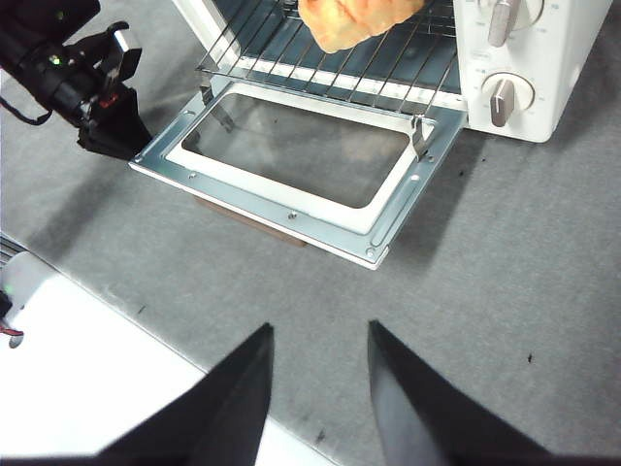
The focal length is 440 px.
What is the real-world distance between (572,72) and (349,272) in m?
0.225

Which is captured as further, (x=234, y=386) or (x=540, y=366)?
(x=540, y=366)

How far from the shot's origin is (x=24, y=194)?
58.4 centimetres

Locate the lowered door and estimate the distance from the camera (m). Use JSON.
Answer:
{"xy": [291, 166], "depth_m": 0.455}

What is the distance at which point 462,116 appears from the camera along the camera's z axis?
1.184 feet

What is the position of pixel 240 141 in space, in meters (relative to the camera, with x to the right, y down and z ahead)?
(-0.088, -0.102, 0.495)

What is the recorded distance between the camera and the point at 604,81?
0.378 metres

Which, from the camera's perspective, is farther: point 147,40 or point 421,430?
point 147,40

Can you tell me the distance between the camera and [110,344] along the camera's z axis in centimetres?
42.9

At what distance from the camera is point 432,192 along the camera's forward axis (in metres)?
0.386

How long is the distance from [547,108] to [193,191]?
29.9cm

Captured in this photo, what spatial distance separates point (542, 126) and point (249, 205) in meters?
0.239

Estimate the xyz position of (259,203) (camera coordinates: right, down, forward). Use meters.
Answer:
(-0.051, -0.025, 0.382)

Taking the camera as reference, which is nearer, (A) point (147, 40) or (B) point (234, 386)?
(B) point (234, 386)

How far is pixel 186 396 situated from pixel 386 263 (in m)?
0.301

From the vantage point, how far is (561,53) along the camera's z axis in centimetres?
26.6

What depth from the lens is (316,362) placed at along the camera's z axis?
0.354 m

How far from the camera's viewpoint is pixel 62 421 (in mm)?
407
